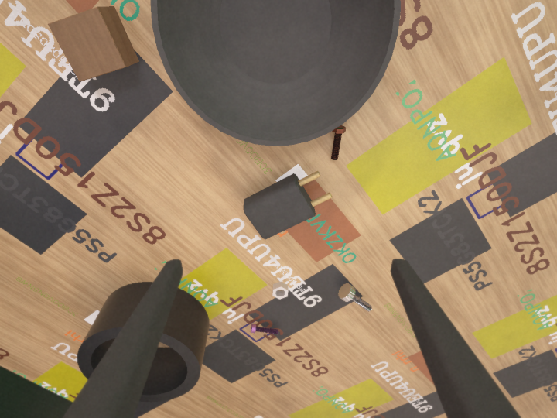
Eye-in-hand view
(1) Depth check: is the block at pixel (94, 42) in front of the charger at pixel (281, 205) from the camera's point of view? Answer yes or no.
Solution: yes
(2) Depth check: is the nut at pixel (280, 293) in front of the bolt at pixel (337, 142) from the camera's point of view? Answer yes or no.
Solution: no
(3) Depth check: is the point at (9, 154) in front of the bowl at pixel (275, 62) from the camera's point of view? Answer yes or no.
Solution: no
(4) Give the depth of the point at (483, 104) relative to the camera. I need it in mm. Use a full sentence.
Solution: Seen from the camera, the point at (483, 104) lies at a depth of 221 mm.
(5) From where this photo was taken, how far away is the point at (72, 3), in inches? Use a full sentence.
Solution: The range from the camera to the point at (72, 3) is 7.4 in.
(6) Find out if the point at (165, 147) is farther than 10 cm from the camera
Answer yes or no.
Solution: yes
